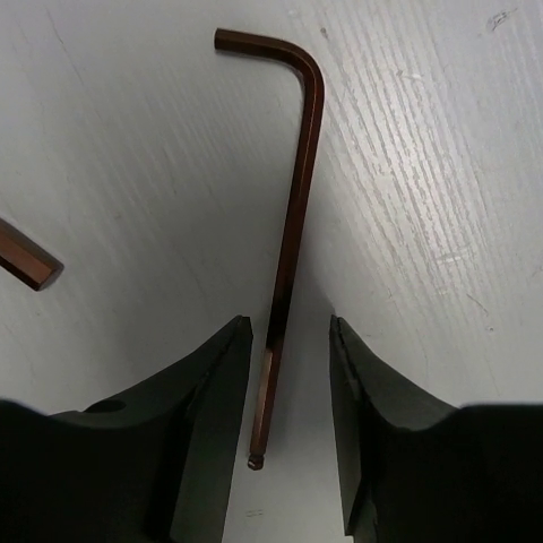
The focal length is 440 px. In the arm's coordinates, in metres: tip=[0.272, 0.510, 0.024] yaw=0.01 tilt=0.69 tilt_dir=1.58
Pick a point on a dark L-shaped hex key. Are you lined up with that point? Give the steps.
Dark L-shaped hex key: at (229, 40)
Going straight down, the gripper lands at: (289, 325)
Gap right in the picture ≈ -0.017 m
Gap up in the picture ≈ 0.089 m
Picture right, in the arm's axes = (cos(yaw), sin(yaw)) = (cos(0.01), sin(0.01)) = (1.000, 0.010)
Picture up, in the arm's axes = (-sin(yaw), cos(yaw)) = (-0.010, 1.000)
Move = gap right × picture right + gap up × picture up = -0.017 × (1.000, 0.010) + 0.089 × (-0.010, 1.000) = (-0.018, 0.089) m
New position = tip + move = (0.272, 0.510) + (-0.018, 0.089) = (0.254, 0.599) m
Length of the move = √((-0.018)² + 0.089²) = 0.091 m
Lined up (within 0.02 m)? 0.091 ≥ 0.02, so no
